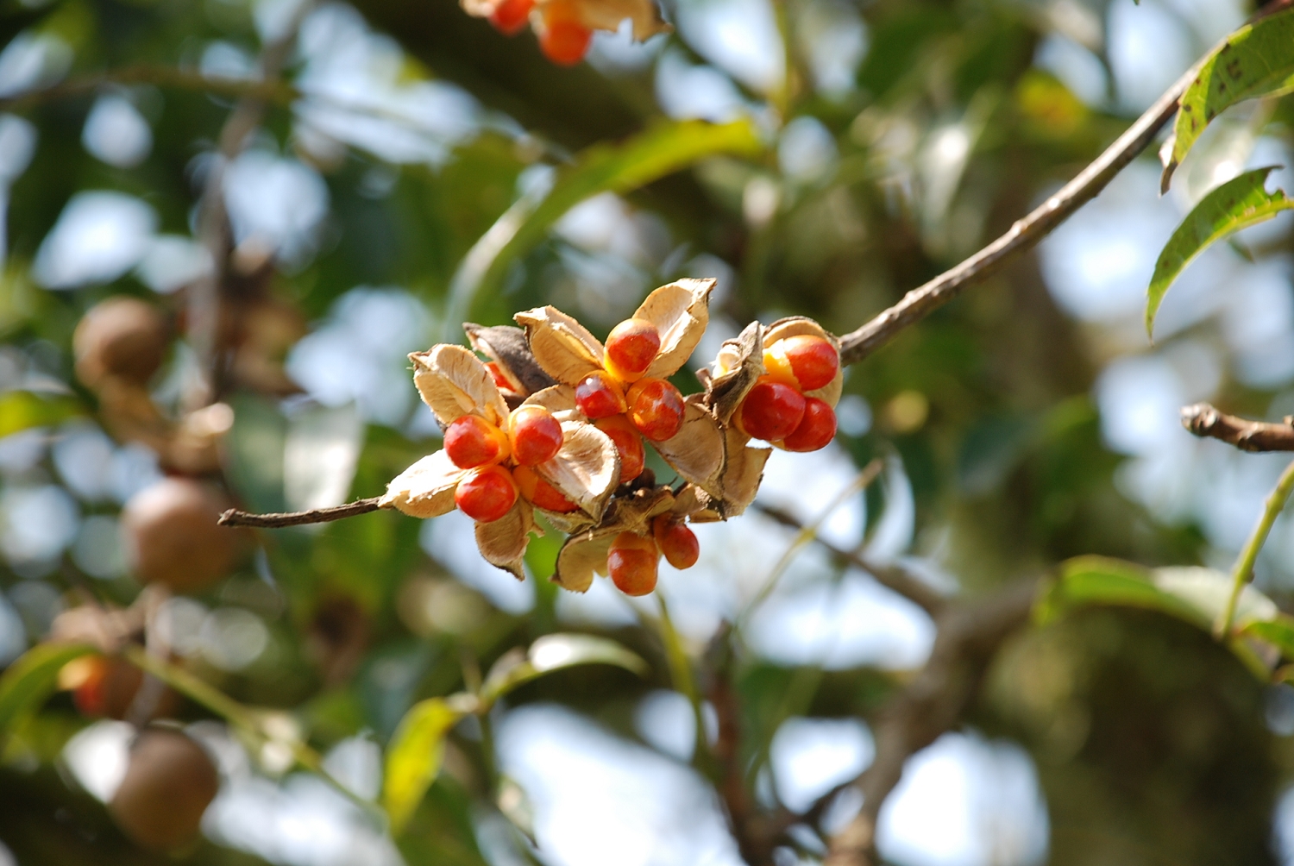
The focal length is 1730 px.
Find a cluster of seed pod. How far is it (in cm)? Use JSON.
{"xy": [603, 431], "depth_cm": 24.7}
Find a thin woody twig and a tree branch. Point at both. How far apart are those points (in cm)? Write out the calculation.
Thin woody twig: at (299, 516), depth ~ 22.1 cm
Tree branch: at (1019, 232), depth ~ 24.9 cm
Offset in the image plane ~ 10.5 cm
Depth offset = 24.9 - 22.1 = 2.8 cm
Distance = sqrt(offset in the image plane**2 + depth offset**2) = sqrt(10.5**2 + 2.8**2) = 10.9 cm
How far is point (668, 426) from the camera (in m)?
0.246
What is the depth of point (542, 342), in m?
0.254
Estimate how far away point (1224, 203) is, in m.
0.279
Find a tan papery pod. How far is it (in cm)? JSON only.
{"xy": [677, 321], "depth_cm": 25.8}
